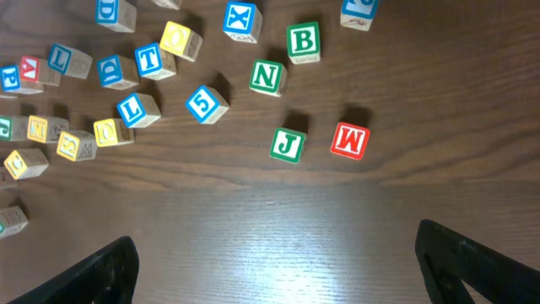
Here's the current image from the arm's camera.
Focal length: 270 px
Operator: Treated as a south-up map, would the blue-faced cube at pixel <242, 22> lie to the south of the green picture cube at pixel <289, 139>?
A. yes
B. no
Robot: A
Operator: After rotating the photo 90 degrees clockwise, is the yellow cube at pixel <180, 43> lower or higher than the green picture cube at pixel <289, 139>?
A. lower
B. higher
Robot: B
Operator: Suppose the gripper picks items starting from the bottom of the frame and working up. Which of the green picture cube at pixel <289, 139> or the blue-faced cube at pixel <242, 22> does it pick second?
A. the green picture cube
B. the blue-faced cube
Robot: B
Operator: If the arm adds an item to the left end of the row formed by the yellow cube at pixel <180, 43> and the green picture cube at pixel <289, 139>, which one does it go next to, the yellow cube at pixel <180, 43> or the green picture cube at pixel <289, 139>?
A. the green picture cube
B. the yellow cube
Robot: B
